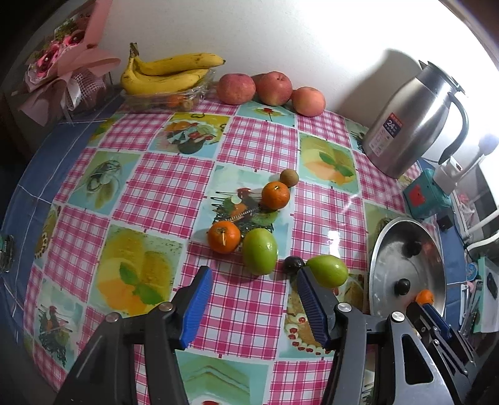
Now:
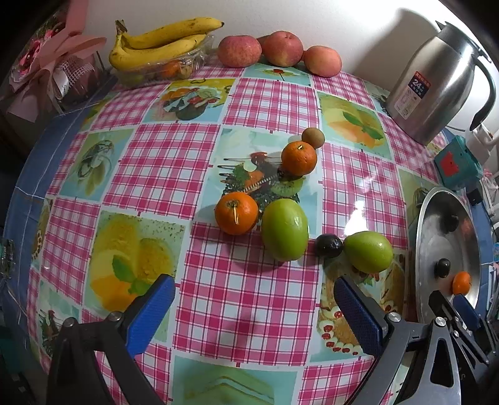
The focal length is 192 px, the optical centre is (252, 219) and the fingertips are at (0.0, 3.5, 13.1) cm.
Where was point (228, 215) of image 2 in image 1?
[218, 238]
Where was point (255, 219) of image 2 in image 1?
[238, 242]
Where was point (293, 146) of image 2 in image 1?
[271, 186]
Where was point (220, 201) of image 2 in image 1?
[212, 227]
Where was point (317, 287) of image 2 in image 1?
[285, 297]
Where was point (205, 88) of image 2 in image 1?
[204, 124]
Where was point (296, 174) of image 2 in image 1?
[272, 208]
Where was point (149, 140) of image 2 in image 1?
[154, 167]
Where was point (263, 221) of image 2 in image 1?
[244, 244]
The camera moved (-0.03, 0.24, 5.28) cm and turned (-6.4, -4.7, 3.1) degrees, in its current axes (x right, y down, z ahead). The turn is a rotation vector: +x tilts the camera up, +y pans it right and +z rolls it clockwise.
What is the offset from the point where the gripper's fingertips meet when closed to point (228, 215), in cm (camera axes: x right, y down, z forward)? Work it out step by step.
Match in image 1: (218, 238)
Lens distortion: small
With the camera's turn undone = (218, 238) rotated by (6.4, 4.7, -3.1) degrees = (235, 218)
Parallax in x = 235 - 228 = 7 px, too small to triangulate
Depth: about 14.7 cm
Right of the camera = (x - centre x) * depth / focal length = (228 - 252) * 14.7 / 192 = -1.8 cm
Down from the camera = (y - centre y) * depth / focal length = (215 - 219) * 14.7 / 192 = -0.3 cm
From the fingertips = (right, down, depth) - fingertips = (-1.8, -0.3, 14.7) - (0.0, 3.5, 13.1) = (-1.8, -3.8, 1.6) cm
Would the fingertips close on that exact spot? no
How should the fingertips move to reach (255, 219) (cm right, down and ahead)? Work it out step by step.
Match in image 1: (238, 242)
Lens distortion: small
With the camera's turn undone = (238, 242) rotated by (6.4, 4.7, -3.1) degrees = (255, 221)
Parallax in y = 221 - 219 = 2 px, too small to triangulate
Depth: about 15.6 cm
Right of the camera = (x - centre x) * depth / focal length = (255 - 252) * 15.6 / 192 = 0.2 cm
Down from the camera = (y - centre y) * depth / focal length = (219 - 219) * 15.6 / 192 = 0.0 cm
From the fingertips = (right, down, depth) - fingertips = (0.2, 0.0, 15.6) - (0.0, 3.5, 13.1) = (0.2, -3.5, 2.5) cm
Would the fingertips close on that exact spot? no
